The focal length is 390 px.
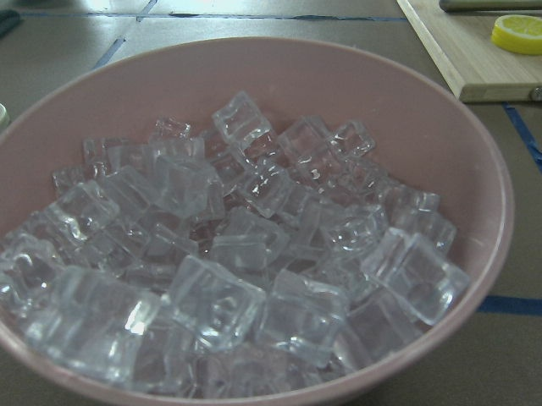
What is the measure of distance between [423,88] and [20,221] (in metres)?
0.192

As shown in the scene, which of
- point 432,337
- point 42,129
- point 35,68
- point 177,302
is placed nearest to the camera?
point 432,337

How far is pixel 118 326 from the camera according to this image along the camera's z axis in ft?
0.345

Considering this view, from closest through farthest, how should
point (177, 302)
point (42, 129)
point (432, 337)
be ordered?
point (432, 337) → point (177, 302) → point (42, 129)

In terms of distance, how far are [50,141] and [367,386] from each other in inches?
6.92

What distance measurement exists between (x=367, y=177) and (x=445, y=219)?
53 mm

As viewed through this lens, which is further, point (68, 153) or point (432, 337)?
point (68, 153)

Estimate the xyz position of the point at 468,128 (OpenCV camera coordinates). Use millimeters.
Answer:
(85, -33, 169)

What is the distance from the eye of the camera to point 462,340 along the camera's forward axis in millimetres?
198

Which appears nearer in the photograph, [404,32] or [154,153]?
[154,153]

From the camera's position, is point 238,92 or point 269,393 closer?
point 269,393

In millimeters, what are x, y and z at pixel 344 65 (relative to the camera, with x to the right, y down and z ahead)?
(40, -77, 216)

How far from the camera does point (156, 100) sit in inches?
8.75

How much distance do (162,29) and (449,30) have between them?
329 millimetres

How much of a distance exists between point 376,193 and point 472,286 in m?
0.086

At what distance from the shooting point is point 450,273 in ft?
0.386

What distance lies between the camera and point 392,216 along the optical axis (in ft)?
0.605

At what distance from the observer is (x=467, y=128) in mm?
170

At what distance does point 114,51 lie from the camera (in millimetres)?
440

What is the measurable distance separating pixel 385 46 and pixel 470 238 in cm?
34.5

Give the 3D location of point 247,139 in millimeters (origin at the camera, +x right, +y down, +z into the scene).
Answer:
(-13, -36, 220)

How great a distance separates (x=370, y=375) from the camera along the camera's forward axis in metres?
0.083

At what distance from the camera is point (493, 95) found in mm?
345
